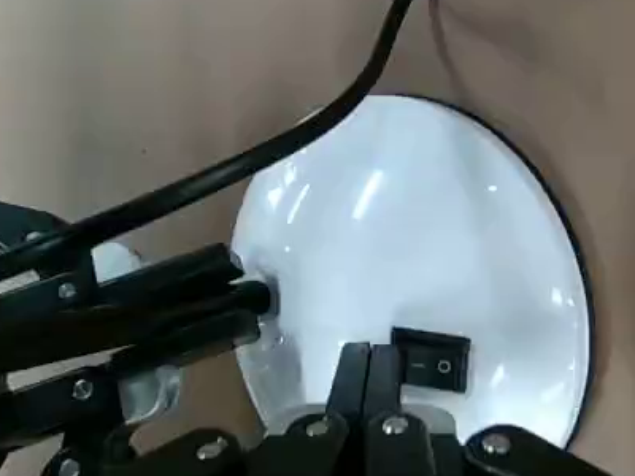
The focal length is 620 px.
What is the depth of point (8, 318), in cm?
15.7
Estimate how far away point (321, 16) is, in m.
0.225
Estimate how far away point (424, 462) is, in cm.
9.6
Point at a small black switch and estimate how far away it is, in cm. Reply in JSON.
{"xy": [431, 359], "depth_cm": 18.0}
